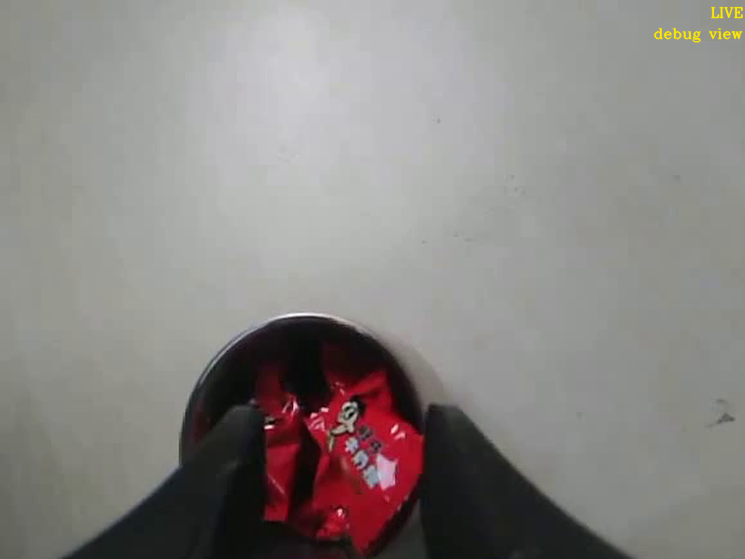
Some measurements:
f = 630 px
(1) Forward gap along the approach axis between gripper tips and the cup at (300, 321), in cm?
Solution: 5.7
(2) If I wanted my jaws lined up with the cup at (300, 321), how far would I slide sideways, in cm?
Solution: left by 1.2
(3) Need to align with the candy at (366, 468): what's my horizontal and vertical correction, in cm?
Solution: right by 0.6, down by 3.2
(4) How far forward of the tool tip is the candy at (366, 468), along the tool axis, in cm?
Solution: 3.8
